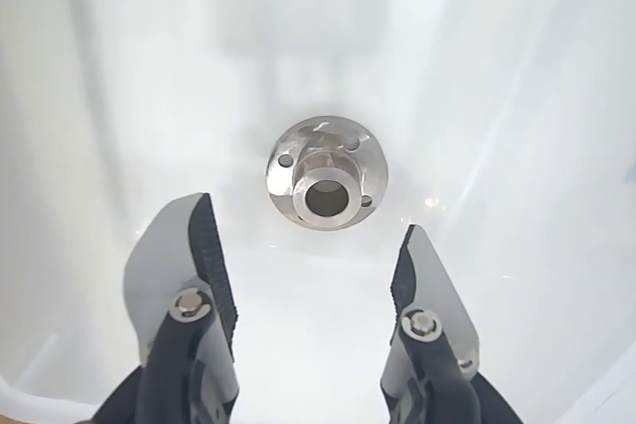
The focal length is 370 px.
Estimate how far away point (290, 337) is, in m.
0.248
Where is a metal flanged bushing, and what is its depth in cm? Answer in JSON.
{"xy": [326, 168], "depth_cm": 14.9}
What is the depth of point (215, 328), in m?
0.084
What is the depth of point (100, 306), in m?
0.233
